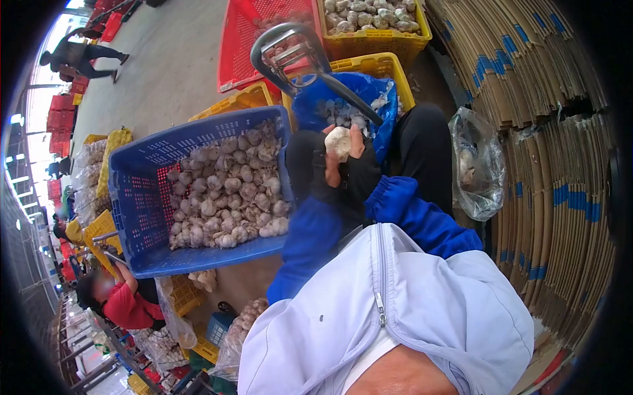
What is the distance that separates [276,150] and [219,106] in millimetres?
324

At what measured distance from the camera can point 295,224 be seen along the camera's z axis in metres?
0.368

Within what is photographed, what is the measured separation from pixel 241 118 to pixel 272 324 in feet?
1.698

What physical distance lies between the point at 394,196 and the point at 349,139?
4.73 inches

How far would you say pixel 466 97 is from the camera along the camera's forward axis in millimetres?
562

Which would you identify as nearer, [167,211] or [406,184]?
[406,184]

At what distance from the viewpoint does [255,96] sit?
2.097ft

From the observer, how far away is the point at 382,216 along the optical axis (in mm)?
313

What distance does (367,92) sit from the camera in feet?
1.486

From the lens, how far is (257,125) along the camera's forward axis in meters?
0.582

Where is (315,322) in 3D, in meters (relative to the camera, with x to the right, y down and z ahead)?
(0.003, 0.148, 0.203)

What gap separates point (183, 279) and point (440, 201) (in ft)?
5.170

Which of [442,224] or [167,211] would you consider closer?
[442,224]

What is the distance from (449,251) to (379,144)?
0.303m

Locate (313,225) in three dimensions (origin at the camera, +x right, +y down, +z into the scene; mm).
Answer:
(1, 52, 357)

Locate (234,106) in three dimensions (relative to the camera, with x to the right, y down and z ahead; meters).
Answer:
(-0.292, -0.333, 0.659)

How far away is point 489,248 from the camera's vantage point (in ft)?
2.029

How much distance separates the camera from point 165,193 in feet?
2.206

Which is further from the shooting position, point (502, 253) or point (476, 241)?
point (502, 253)

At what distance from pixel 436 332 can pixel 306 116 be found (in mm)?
514

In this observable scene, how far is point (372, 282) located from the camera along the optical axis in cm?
21.9
